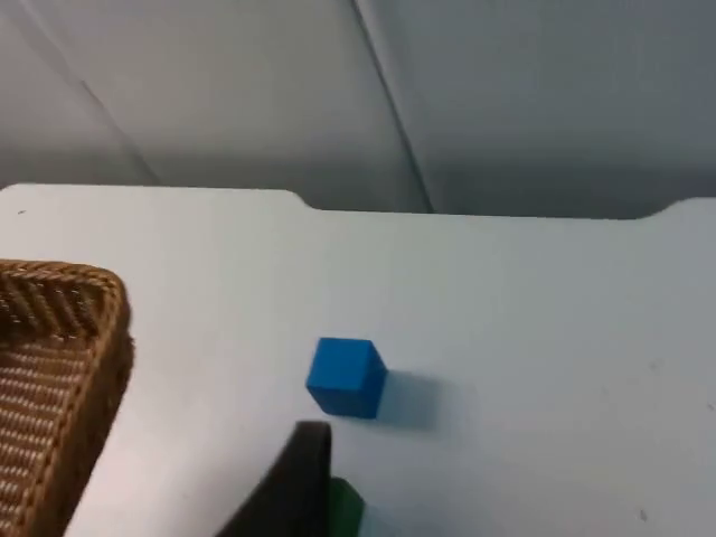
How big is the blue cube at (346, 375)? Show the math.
True span ≈ 7.2 cm
Edge pixels: (341, 416), (352, 339)
Span in pixels = √((352 - 341)² + (416 - 339)²) = 78 px
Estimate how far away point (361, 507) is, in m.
0.55
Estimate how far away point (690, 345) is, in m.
0.55
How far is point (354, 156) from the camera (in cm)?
80.5
